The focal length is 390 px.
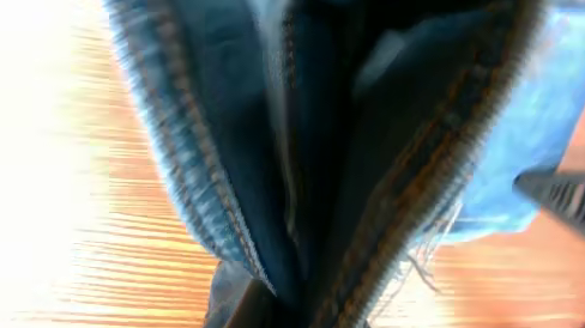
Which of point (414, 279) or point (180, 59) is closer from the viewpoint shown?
point (180, 59)

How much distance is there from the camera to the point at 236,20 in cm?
23.5

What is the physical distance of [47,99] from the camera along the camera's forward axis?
0.769ft

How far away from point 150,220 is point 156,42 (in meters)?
0.129

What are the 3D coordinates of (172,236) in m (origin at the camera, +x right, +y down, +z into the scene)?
(-0.090, 0.054, 0.295)

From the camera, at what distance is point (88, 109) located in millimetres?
243

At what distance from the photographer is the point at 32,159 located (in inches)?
9.64

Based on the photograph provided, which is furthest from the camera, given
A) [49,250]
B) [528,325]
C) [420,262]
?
[528,325]

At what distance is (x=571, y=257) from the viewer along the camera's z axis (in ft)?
1.536

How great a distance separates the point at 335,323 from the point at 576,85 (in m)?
0.408

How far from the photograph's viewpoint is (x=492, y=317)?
0.464 metres

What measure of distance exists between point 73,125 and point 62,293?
0.130 m

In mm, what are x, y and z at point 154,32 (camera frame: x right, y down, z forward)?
(-80, -76, 224)

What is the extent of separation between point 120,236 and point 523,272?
43.2 centimetres

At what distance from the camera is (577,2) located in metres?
0.323

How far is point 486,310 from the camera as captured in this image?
1.492 feet

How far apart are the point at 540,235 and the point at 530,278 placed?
0.205 feet

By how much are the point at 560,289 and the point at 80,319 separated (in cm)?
53.7

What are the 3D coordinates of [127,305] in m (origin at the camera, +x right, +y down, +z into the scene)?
(-0.128, 0.110, 0.307)

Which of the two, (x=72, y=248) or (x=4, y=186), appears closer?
(x=4, y=186)

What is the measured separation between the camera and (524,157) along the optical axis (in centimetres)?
38.0

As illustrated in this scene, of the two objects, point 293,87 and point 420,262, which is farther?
point 420,262

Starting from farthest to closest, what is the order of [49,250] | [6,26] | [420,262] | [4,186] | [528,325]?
[528,325], [420,262], [49,250], [4,186], [6,26]
